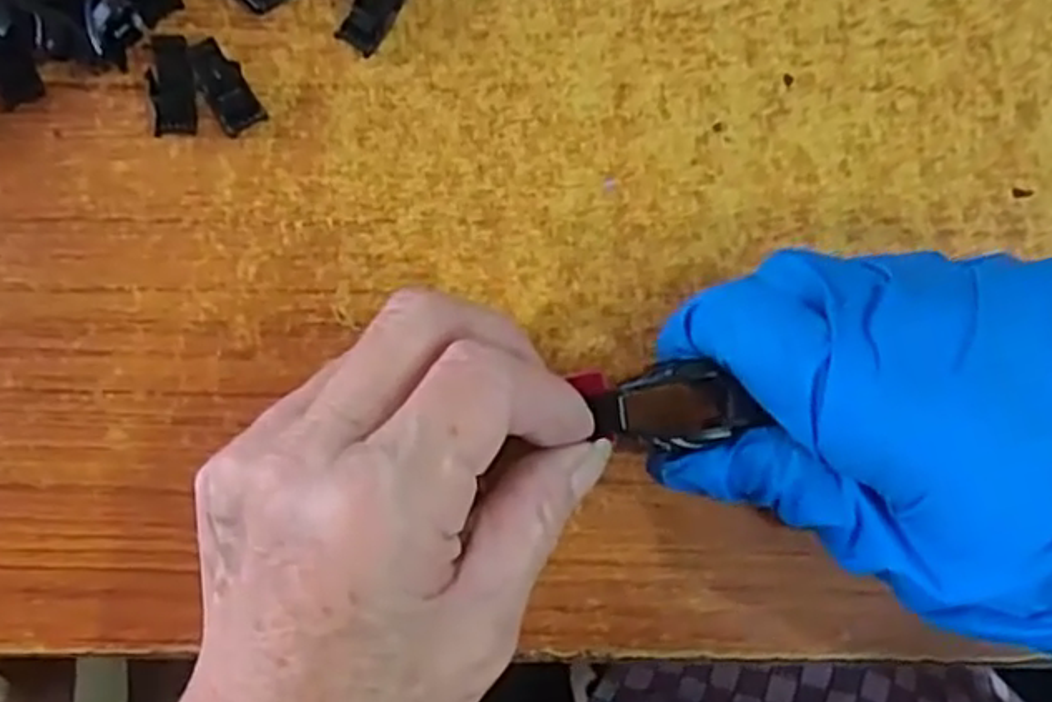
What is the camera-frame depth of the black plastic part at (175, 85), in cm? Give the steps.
Edge pixels: (166, 34), (177, 134)
Real span across the line of sight ≈ 2.8 cm
Span in the image = √((177 - 166)² + (134 - 34)²) = 101 px
Focal length ≈ 950 px
Distance from the camera = focal length · real span / span in the image = 950 · 2.8 / 101 = 26.3 cm
